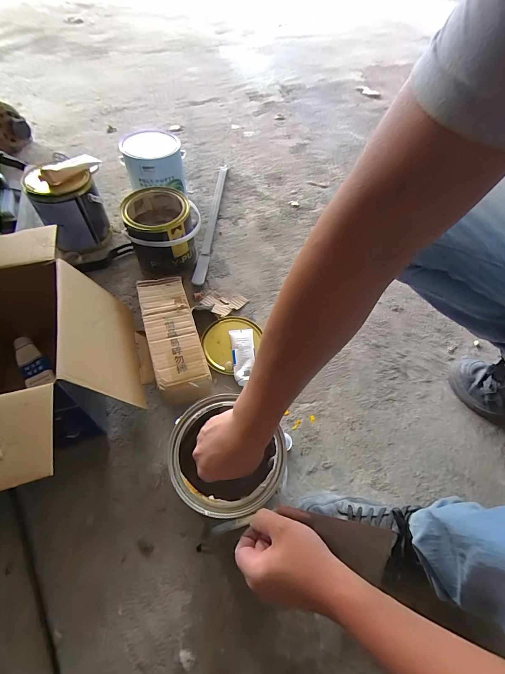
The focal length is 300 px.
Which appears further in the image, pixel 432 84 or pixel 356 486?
pixel 356 486

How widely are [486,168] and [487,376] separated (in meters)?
0.550

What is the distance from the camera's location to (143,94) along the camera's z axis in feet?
4.879

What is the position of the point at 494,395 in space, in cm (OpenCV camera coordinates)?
(46.4, 11.3, 57.5)

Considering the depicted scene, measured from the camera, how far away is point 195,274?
80.0cm

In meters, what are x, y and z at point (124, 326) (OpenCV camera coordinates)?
(-0.252, -0.021, 0.606)

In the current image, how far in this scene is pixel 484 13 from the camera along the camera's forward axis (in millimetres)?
164

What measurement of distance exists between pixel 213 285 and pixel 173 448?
472 millimetres

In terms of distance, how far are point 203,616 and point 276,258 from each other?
30.24 inches

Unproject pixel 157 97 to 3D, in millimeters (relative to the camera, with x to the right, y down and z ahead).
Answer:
(-453, -1136, 1482)

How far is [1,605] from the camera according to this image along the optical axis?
430mm

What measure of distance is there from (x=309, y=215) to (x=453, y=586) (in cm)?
92.5

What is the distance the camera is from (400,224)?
22.7cm

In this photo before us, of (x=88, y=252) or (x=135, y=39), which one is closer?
(x=88, y=252)

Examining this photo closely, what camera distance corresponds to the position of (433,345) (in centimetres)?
71.5

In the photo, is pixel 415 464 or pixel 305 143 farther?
pixel 305 143

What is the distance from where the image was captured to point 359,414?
609mm

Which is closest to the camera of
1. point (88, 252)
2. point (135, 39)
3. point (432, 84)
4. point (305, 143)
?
point (432, 84)

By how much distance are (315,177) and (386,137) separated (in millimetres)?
1009

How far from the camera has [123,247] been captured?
82.4 cm

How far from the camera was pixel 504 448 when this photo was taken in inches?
22.87

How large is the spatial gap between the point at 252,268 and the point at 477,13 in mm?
677

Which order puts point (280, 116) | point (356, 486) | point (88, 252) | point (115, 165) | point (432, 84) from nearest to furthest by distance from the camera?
point (432, 84) → point (356, 486) → point (88, 252) → point (115, 165) → point (280, 116)
